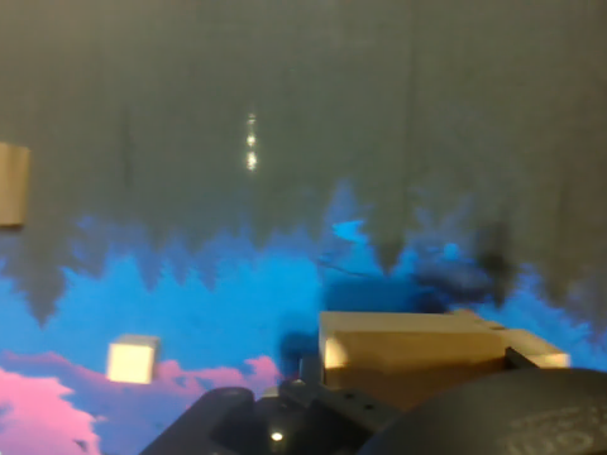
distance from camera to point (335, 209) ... 46.9cm
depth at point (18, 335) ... 46.4cm
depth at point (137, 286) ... 46.6cm
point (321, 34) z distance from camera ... 46.0cm
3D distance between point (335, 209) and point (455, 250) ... 10.6cm
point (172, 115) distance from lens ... 45.9cm
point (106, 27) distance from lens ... 45.3cm
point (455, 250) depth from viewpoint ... 47.5cm
